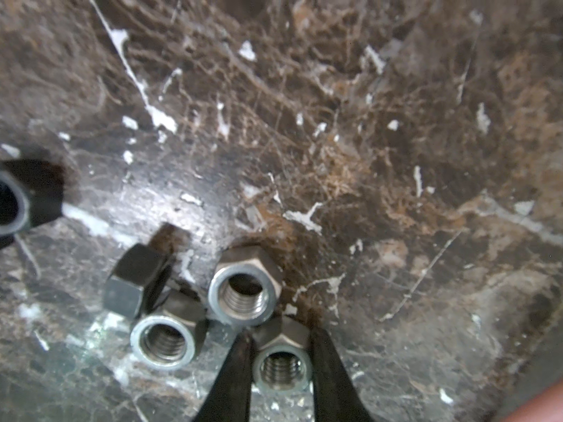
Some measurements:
**Tell me which of the spot at (157, 392) and the spot at (215, 141) sits nearer to the lens. Answer in a sentence.**
The spot at (215, 141) is closer.

**What's the 3D distance the silver nut at (282, 366) to the spot at (145, 285)? [mm] Tell me briefly.**
Roughly 60 mm in a straight line.

**Guess how far the silver nut at (282, 366) is from the lens. [mm] Answer in a sentence.**
I'd estimate 94 mm.

**How far from the camera would you say the spot at (145, 285) is? [mm] Answer in a sentence.**
It's roughly 72 mm from the lens.

**how far is it the spot at (157, 392) to the spot at (392, 368)
[mm] Tell me briefly.**
Around 105 mm, point to point.

